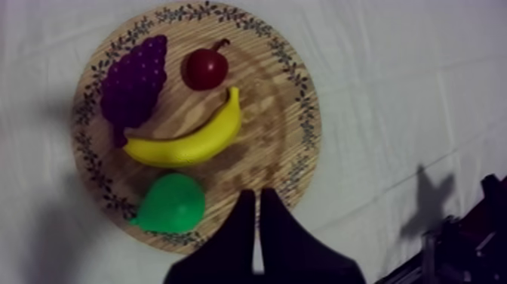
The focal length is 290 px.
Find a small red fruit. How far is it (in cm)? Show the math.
Position in the image: (206, 70)
Edges: (184, 76), (226, 60)
Apparent size = √((226 - 184)² + (76 - 60)²) = 45 px
Physical size ≈ 5.3 cm
Depth = focal length × physical size / apparent size = 290 × 5.3 / 45 = 34.2 cm
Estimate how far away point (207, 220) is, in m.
0.363
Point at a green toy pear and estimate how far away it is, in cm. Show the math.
Position in the image: (174, 205)
Edges: (147, 192), (198, 222)
Apparent size = √((198 - 147)² + (222 - 192)²) = 59 px
Physical size ≈ 6.5 cm
Depth = focal length × physical size / apparent size = 290 × 6.5 / 59 = 31.9 cm
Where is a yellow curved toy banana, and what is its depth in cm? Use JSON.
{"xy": [189, 143], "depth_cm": 32.5}
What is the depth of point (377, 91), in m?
0.440
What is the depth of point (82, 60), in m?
0.321
